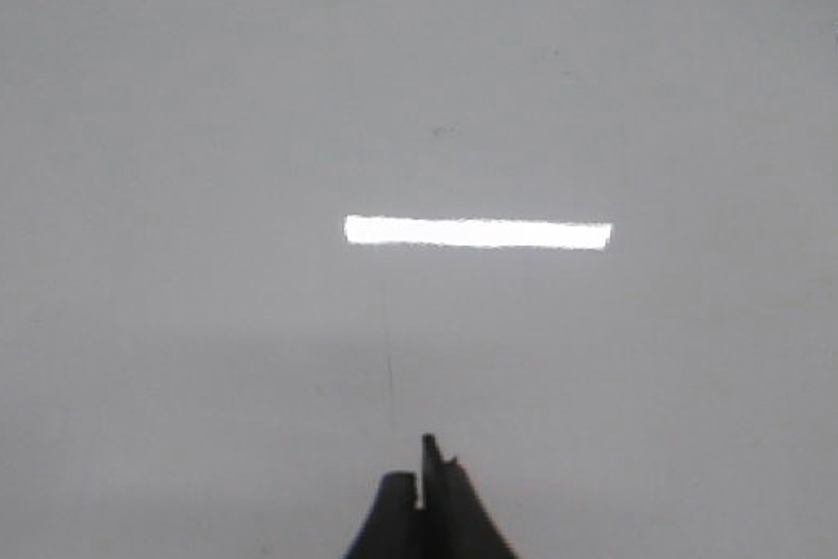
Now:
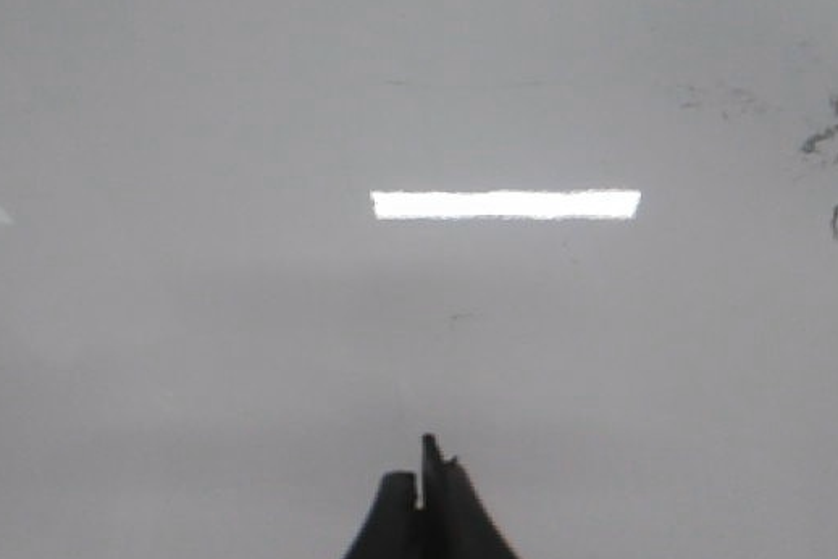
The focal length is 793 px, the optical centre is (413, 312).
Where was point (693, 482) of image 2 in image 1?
[691, 313]
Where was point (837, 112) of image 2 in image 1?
out of view
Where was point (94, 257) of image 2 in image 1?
[42, 58]
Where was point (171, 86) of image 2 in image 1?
out of view
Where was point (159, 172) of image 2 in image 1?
out of view
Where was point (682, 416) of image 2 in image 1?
[679, 241]
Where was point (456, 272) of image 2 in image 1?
[438, 83]
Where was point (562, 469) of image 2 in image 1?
[550, 299]
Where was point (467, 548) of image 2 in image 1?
on the gripper
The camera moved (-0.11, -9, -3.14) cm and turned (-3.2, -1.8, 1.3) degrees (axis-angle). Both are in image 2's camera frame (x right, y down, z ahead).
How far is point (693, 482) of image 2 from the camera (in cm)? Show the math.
In image 1: (691, 313)
Lens distortion: small
Corrected for the turn = (691, 313) rotated by (3.2, 1.8, -1.3) degrees = (719, 262)
Shift in y = 262 - 482 = -220 px
Pixels from centre = 262 - 312 = -50 px
Depth = (focal length * move down - pixels from centre * move ahead) / shift = (793 * (-9) - (-50) * (-3.14)) / (-220) = (-7137 - 157) / (-220) = -7294 / (-220) = 33.2 cm
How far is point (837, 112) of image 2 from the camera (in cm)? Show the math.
In image 1: out of view, so can't triangulate
Estimated depth: about 33.2 cm
